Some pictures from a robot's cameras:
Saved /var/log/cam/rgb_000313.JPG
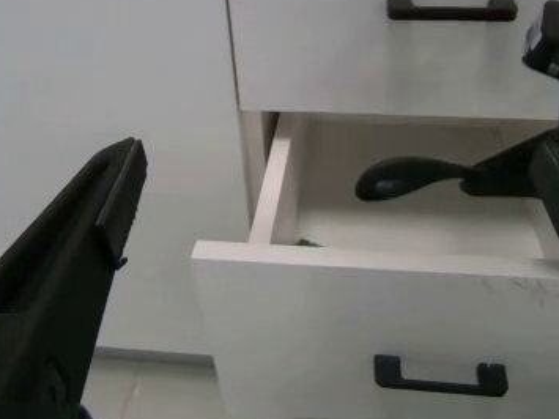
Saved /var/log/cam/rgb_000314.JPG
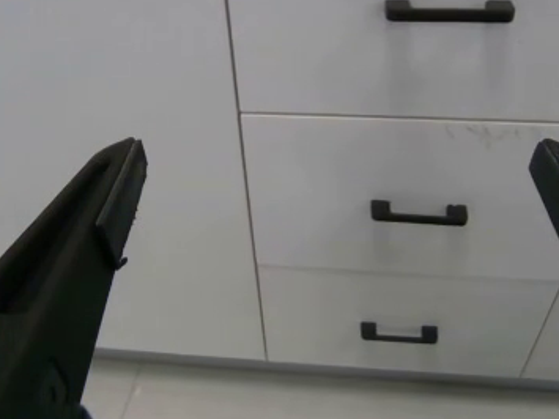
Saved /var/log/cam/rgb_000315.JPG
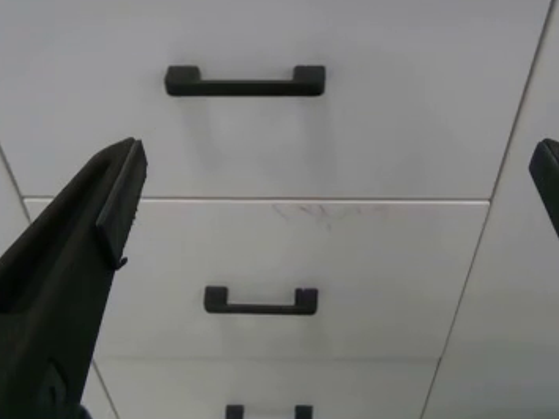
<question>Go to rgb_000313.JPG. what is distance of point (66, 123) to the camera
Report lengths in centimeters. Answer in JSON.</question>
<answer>{"answer_cm": 52.9}</answer>
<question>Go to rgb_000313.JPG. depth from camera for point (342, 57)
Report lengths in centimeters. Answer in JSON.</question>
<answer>{"answer_cm": 45.0}</answer>
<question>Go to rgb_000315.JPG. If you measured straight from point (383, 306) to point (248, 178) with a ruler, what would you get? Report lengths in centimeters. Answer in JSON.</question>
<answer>{"answer_cm": 18.9}</answer>
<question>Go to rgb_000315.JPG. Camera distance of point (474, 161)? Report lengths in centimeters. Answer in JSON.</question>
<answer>{"answer_cm": 36.9}</answer>
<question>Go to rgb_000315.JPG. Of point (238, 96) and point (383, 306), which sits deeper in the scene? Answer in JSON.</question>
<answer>{"answer": "point (383, 306)"}</answer>
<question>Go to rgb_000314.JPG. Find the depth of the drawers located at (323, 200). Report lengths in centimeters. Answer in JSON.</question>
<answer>{"answer_cm": 55.8}</answer>
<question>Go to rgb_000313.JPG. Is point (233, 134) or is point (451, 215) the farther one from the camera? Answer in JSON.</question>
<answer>{"answer": "point (451, 215)"}</answer>
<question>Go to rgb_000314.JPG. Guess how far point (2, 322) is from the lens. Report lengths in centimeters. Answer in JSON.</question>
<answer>{"answer_cm": 7.9}</answer>
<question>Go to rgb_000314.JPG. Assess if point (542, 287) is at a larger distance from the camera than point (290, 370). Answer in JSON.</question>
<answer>{"answer": false}</answer>
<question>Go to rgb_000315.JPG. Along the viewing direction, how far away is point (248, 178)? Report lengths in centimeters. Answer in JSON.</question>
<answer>{"answer_cm": 38.7}</answer>
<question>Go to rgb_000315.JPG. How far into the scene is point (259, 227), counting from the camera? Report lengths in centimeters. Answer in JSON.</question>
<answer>{"answer_cm": 41.9}</answer>
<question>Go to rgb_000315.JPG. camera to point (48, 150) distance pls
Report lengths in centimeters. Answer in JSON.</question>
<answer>{"answer_cm": 37.5}</answer>
